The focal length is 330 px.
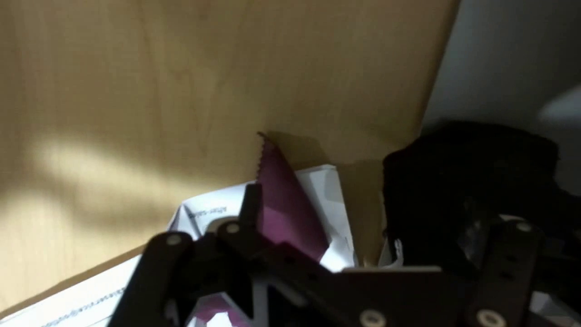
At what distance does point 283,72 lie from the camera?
7.24 inches

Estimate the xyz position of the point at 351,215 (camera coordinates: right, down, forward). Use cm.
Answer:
(4.1, 3.5, 23.0)

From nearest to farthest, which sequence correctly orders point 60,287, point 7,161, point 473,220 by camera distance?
point 473,220 → point 7,161 → point 60,287

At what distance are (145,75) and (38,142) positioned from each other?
2.85 inches

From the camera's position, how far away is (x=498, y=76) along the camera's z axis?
19.4cm

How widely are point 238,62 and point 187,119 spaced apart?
0.142 feet

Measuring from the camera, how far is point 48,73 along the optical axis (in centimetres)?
17.1

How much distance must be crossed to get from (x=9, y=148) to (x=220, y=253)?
15.7 cm

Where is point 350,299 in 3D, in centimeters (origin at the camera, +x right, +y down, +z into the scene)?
(1.3, 3.0, 7.5)

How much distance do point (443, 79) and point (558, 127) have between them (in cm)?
9.0

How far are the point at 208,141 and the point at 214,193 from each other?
1.38 inches

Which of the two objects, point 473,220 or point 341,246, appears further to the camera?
point 341,246

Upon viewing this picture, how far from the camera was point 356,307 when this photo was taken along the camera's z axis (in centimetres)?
7.2

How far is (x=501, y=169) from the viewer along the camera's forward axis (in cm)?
17.1

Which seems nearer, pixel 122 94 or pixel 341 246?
pixel 122 94

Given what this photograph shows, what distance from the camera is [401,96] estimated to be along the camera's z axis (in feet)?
0.648

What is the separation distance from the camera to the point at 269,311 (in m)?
0.100

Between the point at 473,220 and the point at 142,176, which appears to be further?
the point at 142,176

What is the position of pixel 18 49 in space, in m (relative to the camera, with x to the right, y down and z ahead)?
(-0.136, -0.057, 0.165)

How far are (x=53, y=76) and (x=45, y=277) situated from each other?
13.7 centimetres

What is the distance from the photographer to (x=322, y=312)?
0.240ft

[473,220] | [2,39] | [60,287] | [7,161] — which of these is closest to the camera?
[473,220]

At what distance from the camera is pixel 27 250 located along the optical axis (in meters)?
0.213
